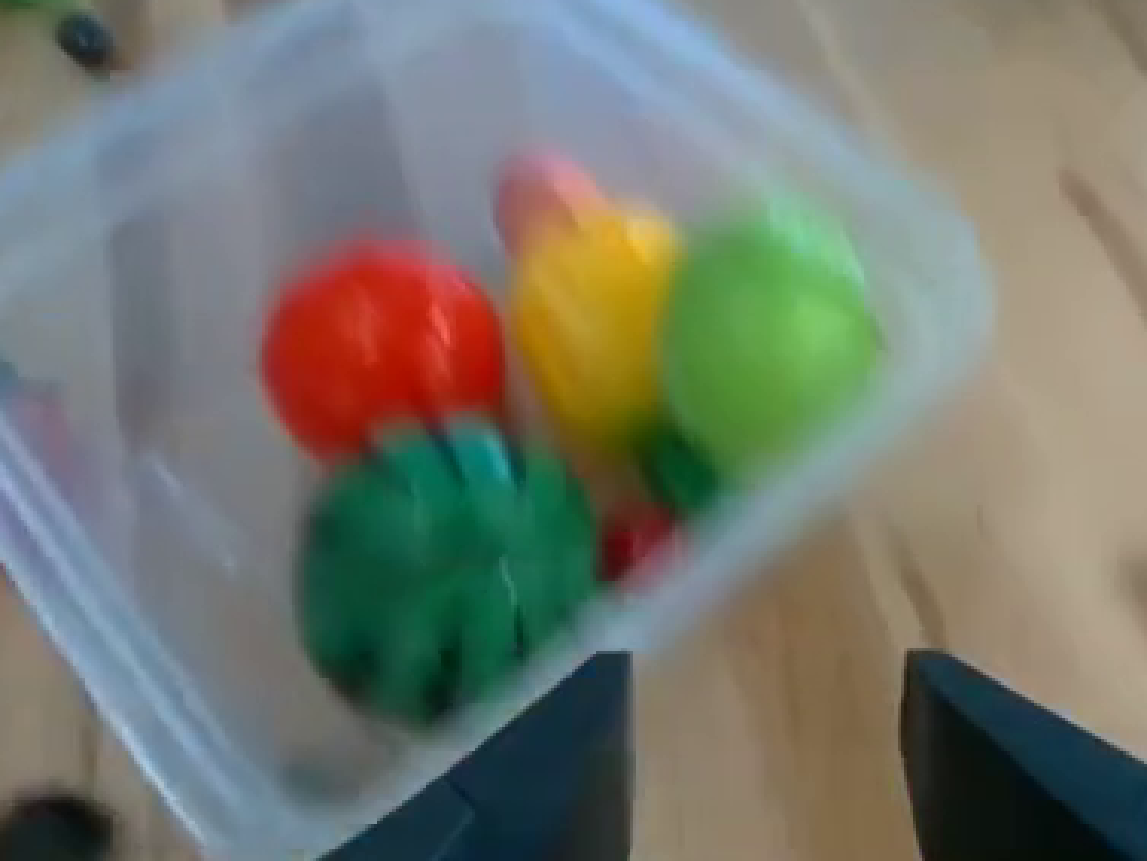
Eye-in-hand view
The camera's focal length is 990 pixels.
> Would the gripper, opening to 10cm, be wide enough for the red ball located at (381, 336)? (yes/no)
Yes.
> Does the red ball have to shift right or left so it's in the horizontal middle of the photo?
Right.
